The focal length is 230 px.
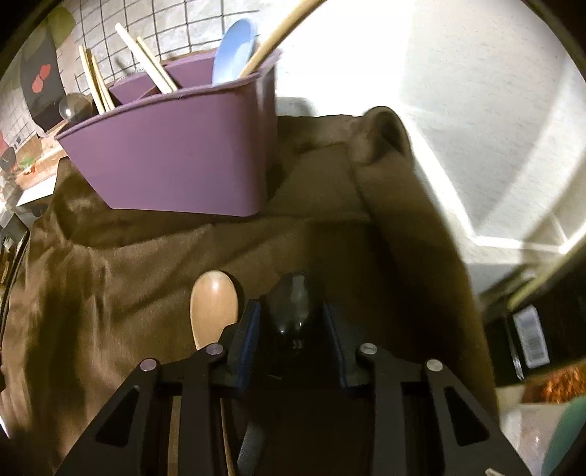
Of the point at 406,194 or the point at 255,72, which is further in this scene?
the point at 406,194

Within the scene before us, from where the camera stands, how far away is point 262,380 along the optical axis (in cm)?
10.3

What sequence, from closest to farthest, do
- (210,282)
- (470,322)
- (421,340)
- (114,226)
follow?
(470,322) < (421,340) < (210,282) < (114,226)

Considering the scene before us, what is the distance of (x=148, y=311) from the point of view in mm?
122

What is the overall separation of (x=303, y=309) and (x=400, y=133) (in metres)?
0.144

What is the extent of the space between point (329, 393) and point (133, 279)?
14.8 centimetres

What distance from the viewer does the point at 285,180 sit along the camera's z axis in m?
0.176

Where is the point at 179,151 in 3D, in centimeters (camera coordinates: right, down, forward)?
(-6.5, -5.6, 11.0)

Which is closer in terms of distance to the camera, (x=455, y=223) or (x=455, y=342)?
(x=455, y=342)

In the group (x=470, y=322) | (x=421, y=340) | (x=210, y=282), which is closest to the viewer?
(x=470, y=322)

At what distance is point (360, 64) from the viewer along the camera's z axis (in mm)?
172

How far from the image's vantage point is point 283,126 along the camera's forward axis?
21.2cm

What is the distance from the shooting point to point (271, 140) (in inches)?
6.34

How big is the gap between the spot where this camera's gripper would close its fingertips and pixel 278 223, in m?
0.060

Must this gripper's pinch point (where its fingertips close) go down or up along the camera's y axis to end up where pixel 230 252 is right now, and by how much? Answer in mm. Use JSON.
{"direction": "up", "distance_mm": 34}

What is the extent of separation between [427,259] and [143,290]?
0.576 feet

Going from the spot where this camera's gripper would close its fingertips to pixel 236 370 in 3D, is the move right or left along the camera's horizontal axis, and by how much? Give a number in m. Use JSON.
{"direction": "left", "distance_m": 0.020}

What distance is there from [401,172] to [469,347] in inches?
4.31

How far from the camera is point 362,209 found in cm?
15.3

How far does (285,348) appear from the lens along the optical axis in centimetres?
11.0

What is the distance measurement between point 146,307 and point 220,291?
5.6 cm

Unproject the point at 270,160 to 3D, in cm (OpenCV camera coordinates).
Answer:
(-1.7, -6.8, 16.5)

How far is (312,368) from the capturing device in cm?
10.7

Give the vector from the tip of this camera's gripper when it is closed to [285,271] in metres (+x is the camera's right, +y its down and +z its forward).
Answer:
(-0.005, -0.023, 0.006)

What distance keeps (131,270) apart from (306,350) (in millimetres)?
135

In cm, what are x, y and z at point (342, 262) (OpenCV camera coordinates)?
(3.1, 0.9, 13.6)
